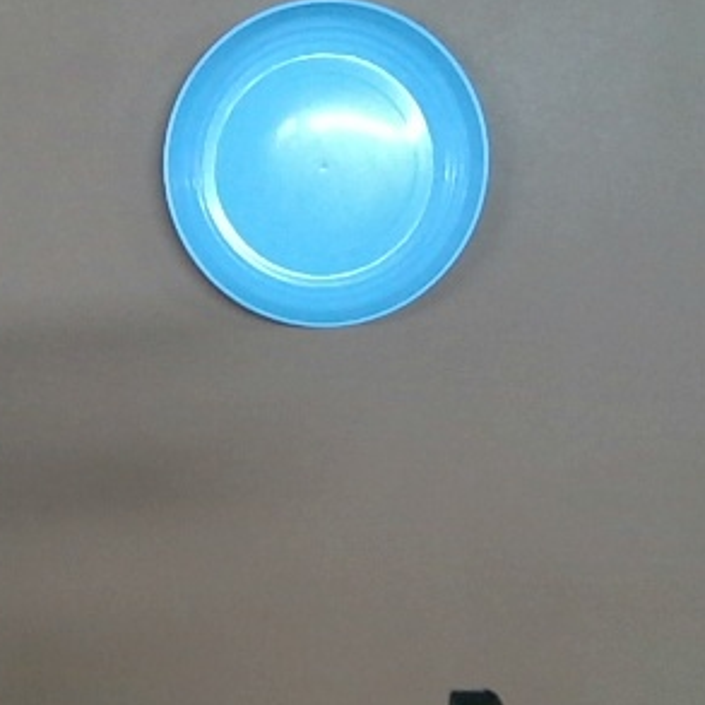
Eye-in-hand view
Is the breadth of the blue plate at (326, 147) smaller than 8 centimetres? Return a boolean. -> False
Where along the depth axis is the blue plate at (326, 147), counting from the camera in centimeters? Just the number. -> 58.3
